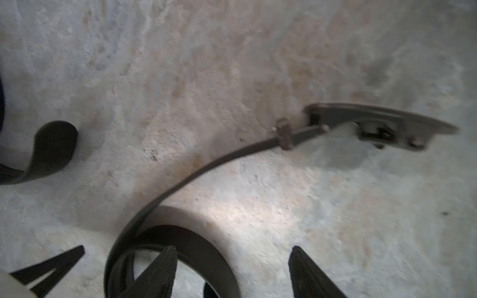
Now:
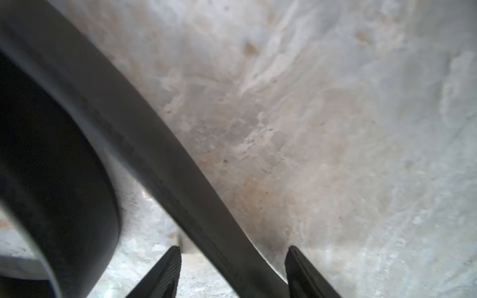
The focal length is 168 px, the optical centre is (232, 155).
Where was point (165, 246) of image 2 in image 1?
[295, 229]
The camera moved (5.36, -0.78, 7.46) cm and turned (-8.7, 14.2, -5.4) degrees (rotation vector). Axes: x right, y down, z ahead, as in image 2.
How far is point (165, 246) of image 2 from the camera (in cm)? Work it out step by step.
Same point in image 1: (295, 229)
Lens distortion: small, but non-square pixels can throw off triangulation
Estimated depth ≈ 10.1 cm
